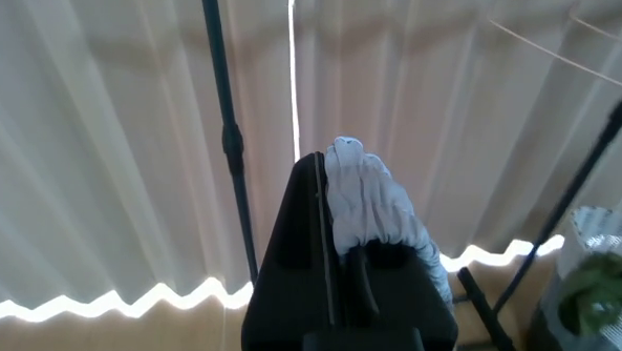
Of the two, pixel (x=52, y=224) and pixel (x=541, y=26), which is closest to the camera? Reply in plain English. That would be pixel (x=541, y=26).
what is distance between pixel (x=226, y=269) and pixel (x=88, y=298)
Reply in plain English. approx 48.7 cm
Find the real distance, not the image one, between pixel (x=52, y=224) and pixel (x=541, y=26). Reply in plain English. Straight line: 128.8 cm.
Pixel (x=226, y=269) — depth? Reply in plain English. 109.2 cm from the camera.
Would pixel (x=88, y=298) be farther from the viewpoint than pixel (x=8, y=160)? True or false? True.
How far does pixel (x=511, y=174) sit from pixel (x=8, y=160)? Reply in plain English. Best guess: 130.9 cm.
